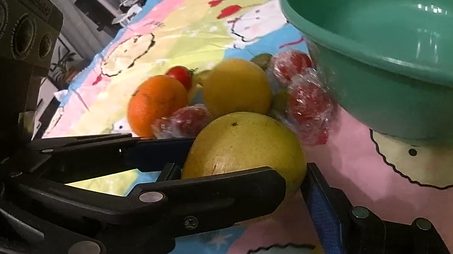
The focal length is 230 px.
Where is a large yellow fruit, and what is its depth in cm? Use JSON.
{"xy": [237, 86], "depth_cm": 16.0}
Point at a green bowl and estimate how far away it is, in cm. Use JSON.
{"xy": [427, 43], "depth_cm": 15.6}
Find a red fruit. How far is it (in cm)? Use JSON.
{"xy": [178, 71], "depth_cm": 24.5}
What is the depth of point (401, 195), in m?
0.100
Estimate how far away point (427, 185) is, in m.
0.094
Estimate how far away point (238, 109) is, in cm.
16.0
